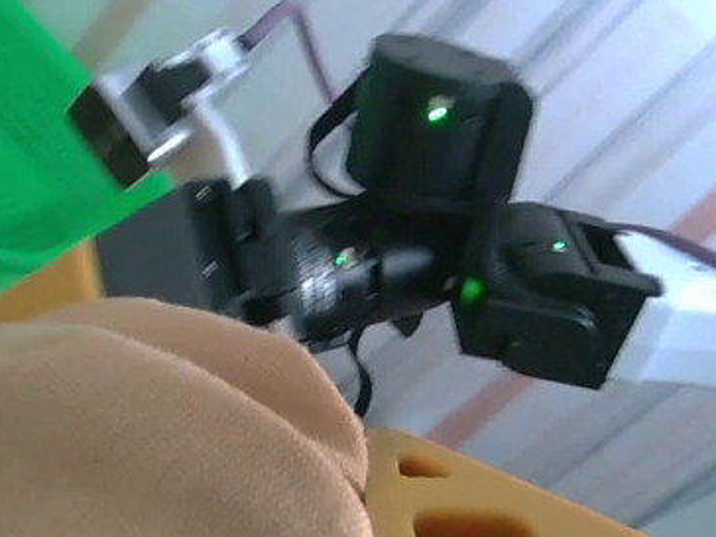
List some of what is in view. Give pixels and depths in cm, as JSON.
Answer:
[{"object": "fabric", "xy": [18, 486], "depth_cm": 6.1}]

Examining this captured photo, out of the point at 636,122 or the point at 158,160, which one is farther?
the point at 636,122

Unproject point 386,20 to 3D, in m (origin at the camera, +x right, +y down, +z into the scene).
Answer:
(0.025, -0.219, 0.661)

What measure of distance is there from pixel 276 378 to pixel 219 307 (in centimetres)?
17.5

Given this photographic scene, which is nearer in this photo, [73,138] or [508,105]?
[508,105]

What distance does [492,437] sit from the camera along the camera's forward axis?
83.2 cm

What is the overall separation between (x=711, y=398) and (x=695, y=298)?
0.505 m

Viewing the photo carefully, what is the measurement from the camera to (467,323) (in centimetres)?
33.2

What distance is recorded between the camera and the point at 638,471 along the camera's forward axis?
834 mm

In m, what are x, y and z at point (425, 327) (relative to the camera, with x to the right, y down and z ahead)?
(0.068, 0.058, 0.783)

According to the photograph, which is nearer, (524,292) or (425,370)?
(524,292)

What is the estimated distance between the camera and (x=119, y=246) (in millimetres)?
226

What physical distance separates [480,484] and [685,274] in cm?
32.2

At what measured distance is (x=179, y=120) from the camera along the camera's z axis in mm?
292

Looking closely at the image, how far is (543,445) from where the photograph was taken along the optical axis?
83.1 cm

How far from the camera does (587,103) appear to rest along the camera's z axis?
679 millimetres

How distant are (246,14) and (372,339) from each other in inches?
13.51

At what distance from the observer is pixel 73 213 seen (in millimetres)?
666
